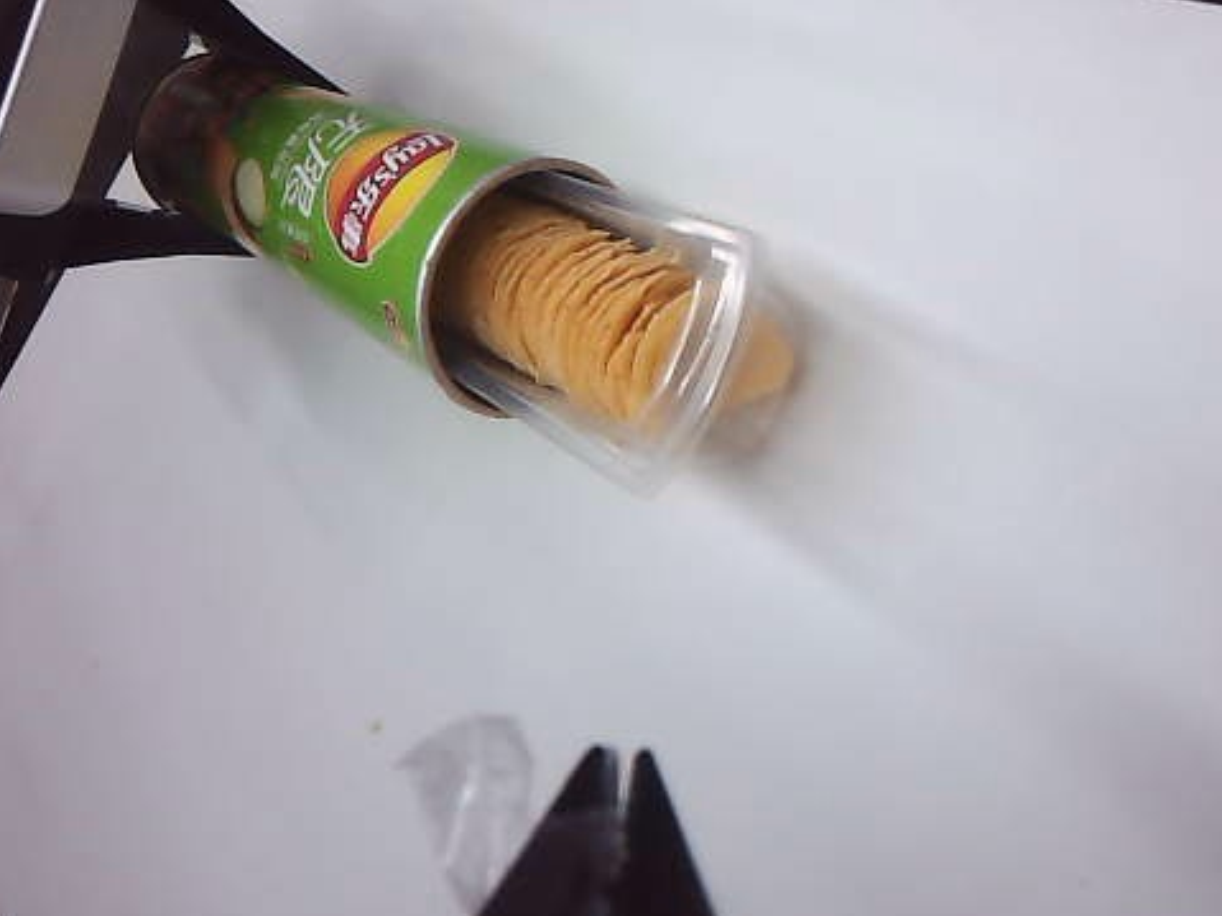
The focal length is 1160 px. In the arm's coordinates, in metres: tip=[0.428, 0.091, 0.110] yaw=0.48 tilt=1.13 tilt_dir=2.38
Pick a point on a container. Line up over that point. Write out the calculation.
Container: at (639, 350)
Where the gripper would land: (1171, 861)
Gap right in the image ≈ -0.086 m
Gap up in the image ≈ 0.101 m
Image right, in the arm's axes = (cos(yaw), sin(yaw)) = (cos(0.48), sin(0.48)) = (0.887, 0.462)
Image up, in the arm's axes = (-sin(yaw), cos(yaw)) = (-0.462, 0.887)
Move = gap right × image right + gap up × image up = -0.086 × (0.887, 0.462) + 0.101 × (-0.462, 0.887) = (-0.123, 0.050) m
New position = tip + move = (0.428, 0.091) + (-0.123, 0.050) = (0.305, 0.141) m
Length of the move = √((-0.123)² + 0.050²) = 0.133 m
Lined up before the move (within 0.02 m)? 0.133 ≥ 0.02, so no
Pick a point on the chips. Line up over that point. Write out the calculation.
Chips: at (588, 310)
Where the gripper would land: (1171, 861)
Gap right in the image ≈ -0.098 m
Gap up in the image ≈ 0.113 m
Image right, in the arm's axes = (cos(yaw), sin(yaw)) = (cos(0.48), sin(0.48)) = (0.887, 0.462)
Image up, in the arm's axes = (-sin(yaw), cos(yaw)) = (-0.462, 0.887)
Move = gap right × image right + gap up × image up = -0.098 × (0.887, 0.462) + 0.113 × (-0.462, 0.887) = (-0.139, 0.055) m
New position = tip + move = (0.428, 0.091) + (-0.139, 0.055) = (0.289, 0.146) m
Length of the move = √((-0.139)² + 0.055²) = 0.149 m
Lined up before the move (within 0.02 m)? 0.149 ≥ 0.02, so no
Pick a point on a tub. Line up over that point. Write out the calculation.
Tub: at (343, 207)
Where the gripper would land: (1171, 861)
Gap right in the image ≈ -0.173 m
Gap up in the image ≈ 0.157 m
Image right, in the arm's axes = (cos(yaw), sin(yaw)) = (cos(0.48), sin(0.48)) = (0.887, 0.462)
Image up, in the arm's axes = (-sin(yaw), cos(yaw)) = (-0.462, 0.887)
Move = gap right × image right + gap up × image up = -0.173 × (0.887, 0.462) + 0.157 × (-0.462, 0.887) = (-0.226, 0.059) m
New position = tip + move = (0.428, 0.091) + (-0.226, 0.059) = (0.202, 0.150) m
Length of the move = √((-0.226)² + 0.059²) = 0.234 m
Lined up before the move (within 0.02 m)? 0.234 ≥ 0.02, so no
